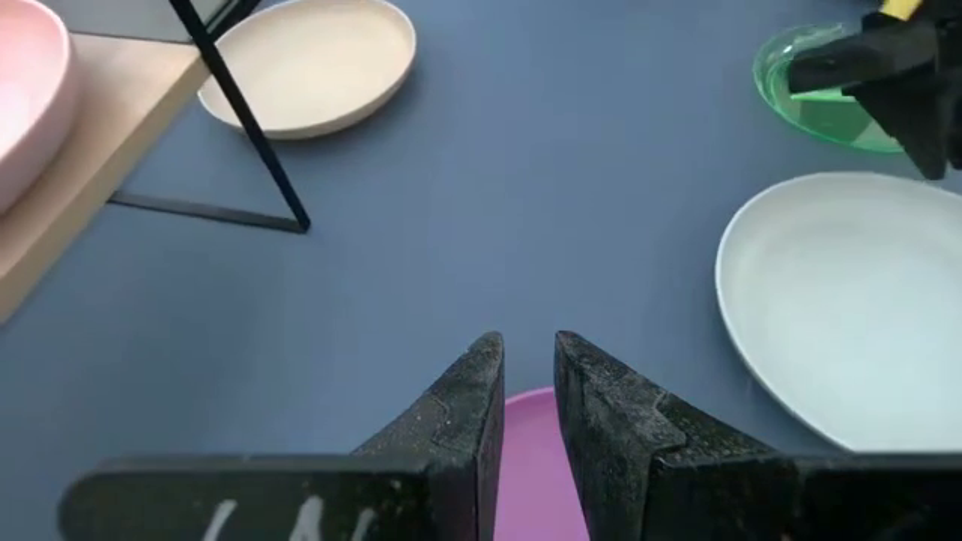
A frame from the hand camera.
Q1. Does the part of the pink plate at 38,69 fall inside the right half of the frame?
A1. No

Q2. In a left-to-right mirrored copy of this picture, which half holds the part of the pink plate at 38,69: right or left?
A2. Right

